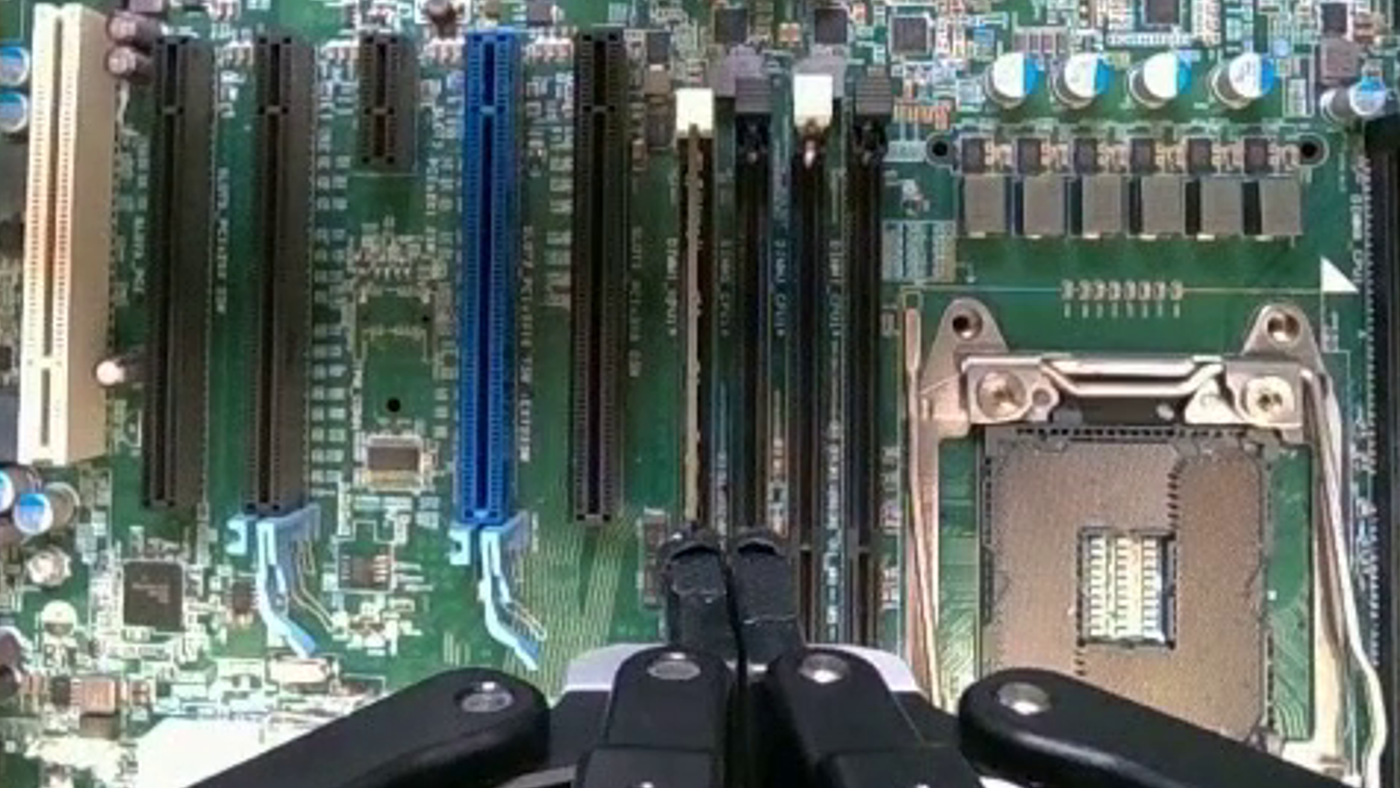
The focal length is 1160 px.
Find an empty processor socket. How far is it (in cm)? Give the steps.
Position in the image: (1133, 545)
Opposite edges: (988, 579), (1264, 583)
Size in pixels = sqrt((1264 - 988)^2 + (583 - 579)^2) = 276 px
Physical size ≈ 4.9 cm
Depth = focal length * physical size / size in pixels = 1160 * 4.9 / 276 = 20.6 cm
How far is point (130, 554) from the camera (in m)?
0.225
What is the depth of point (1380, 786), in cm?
19.8
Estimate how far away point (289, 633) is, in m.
0.204
